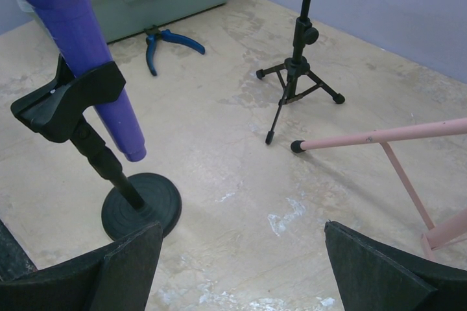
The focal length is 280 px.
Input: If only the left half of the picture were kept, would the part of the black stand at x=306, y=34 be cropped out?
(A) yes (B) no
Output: (A)
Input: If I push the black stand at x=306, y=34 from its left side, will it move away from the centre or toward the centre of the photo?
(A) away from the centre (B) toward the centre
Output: (A)
